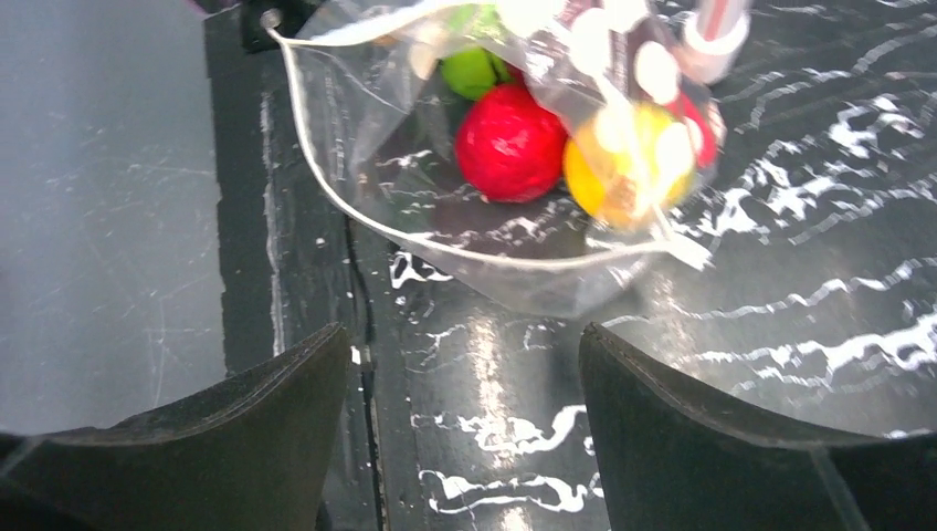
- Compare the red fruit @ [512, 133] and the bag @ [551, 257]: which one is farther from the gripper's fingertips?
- The bag
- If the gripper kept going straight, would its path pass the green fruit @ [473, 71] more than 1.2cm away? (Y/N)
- Y
